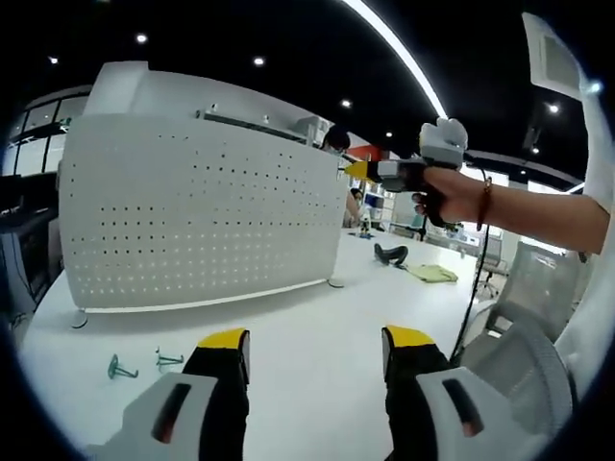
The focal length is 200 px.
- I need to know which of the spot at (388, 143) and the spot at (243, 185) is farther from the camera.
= spot at (388, 143)
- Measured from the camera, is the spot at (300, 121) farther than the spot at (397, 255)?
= Yep.
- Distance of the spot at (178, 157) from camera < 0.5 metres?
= Yep.
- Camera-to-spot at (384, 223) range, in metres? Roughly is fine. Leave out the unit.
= 4.7
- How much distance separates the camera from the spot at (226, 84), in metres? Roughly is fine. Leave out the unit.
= 2.1
